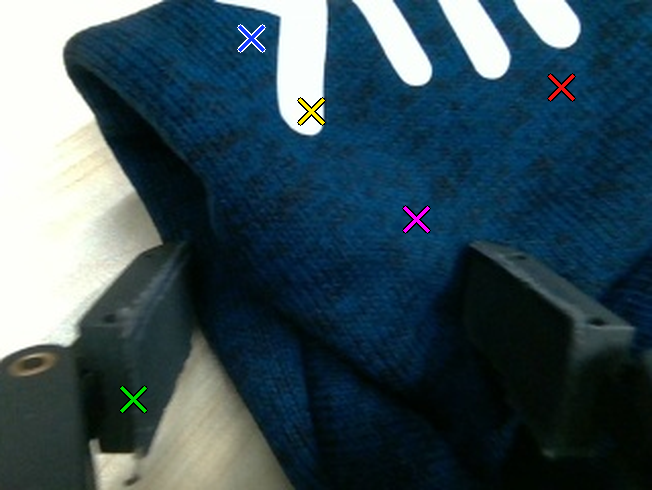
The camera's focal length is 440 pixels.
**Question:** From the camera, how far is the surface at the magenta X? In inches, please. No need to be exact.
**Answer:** Its depth is about 4 in.

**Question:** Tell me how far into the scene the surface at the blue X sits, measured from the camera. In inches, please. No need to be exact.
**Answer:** Approximately 3 in.

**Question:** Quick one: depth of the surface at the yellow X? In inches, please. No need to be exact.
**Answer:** Roughly 4 in.

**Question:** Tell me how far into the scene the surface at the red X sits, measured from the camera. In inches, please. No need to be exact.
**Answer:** It's roughly 5 in from the lens.

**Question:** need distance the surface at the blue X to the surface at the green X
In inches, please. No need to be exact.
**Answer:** Straight line: 3 in.

